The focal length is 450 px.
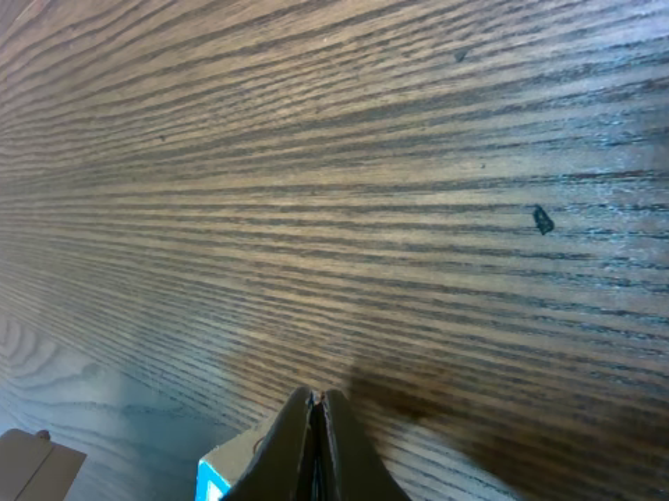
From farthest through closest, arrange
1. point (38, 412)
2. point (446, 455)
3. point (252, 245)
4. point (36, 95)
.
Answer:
point (38, 412) > point (36, 95) > point (252, 245) > point (446, 455)

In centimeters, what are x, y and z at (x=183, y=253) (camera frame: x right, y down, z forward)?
(-4.9, 0.1, 14.5)

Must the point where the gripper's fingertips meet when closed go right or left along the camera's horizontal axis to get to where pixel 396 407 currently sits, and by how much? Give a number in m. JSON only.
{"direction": "right", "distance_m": 0.018}

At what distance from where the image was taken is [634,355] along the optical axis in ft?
0.23

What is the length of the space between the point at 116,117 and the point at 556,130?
0.15m

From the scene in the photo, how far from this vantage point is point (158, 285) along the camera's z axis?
15.8 centimetres

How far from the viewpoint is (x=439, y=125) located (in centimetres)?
8.4

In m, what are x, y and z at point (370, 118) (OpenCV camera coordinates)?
(0.007, -0.027, 0.093)

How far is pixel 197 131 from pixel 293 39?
0.142ft

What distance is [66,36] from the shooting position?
0.17 metres

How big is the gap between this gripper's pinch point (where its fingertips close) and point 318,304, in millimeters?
26

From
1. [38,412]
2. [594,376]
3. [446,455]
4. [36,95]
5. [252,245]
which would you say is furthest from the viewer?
[38,412]

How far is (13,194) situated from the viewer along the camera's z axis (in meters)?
0.25

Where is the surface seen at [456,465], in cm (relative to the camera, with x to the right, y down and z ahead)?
(2.5, 4.4, 9.3)

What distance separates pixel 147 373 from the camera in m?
0.17

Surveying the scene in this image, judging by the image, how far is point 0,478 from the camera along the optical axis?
0.10 m

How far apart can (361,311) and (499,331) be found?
0.03 m

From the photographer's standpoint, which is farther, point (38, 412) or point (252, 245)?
point (38, 412)

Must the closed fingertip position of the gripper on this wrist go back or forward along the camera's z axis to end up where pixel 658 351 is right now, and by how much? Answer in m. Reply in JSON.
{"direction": "back", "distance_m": 0.027}

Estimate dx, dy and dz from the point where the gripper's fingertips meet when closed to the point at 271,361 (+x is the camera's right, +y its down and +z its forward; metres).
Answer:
(-0.013, -0.004, 0.030)

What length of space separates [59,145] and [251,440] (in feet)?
0.54

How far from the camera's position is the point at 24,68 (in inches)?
8.16

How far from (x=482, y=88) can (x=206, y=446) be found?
14.1 cm

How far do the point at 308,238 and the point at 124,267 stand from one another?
9.9 centimetres

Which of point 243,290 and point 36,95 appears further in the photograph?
point 36,95

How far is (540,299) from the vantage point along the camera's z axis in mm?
78

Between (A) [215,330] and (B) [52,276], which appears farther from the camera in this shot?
(B) [52,276]
